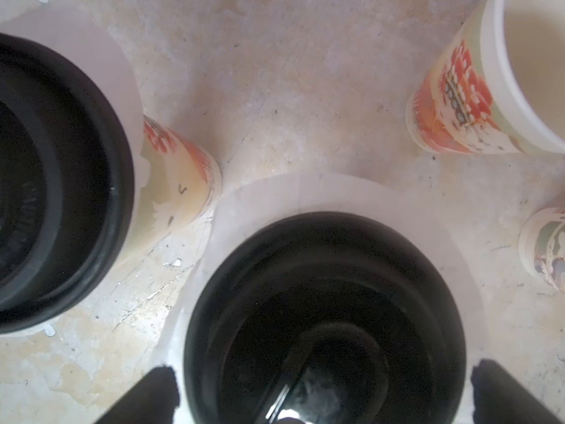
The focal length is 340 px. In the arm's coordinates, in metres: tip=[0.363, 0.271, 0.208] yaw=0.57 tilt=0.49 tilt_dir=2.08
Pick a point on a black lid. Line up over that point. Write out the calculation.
Black lid: pixel (325, 354)
Spot straight below the gripper: (321, 388)
Error right in the picture ≈ 0.001 m
Error up in the picture ≈ 0.009 m
Picture right, in the arm's axes = (cos(yaw), sin(yaw)) = (cos(0.57), sin(0.57)) = (0.842, 0.540)
Picture up, in the arm's axes = (-sin(yaw), cos(yaw)) = (-0.540, 0.842)
Move = error right × picture right + error up × picture up = 0.001 × (0.842, 0.540) + 0.009 × (-0.540, 0.842) = (-0.004, 0.008) m
Goal = tip + move = (0.363, 0.271) + (-0.004, 0.008) = (0.359, 0.279) m
Length of the move = √((-0.004)² + 0.008²) = 0.009 m
Lined up before moving (within 0.02 m)? 0.009 < 0.02, so yes
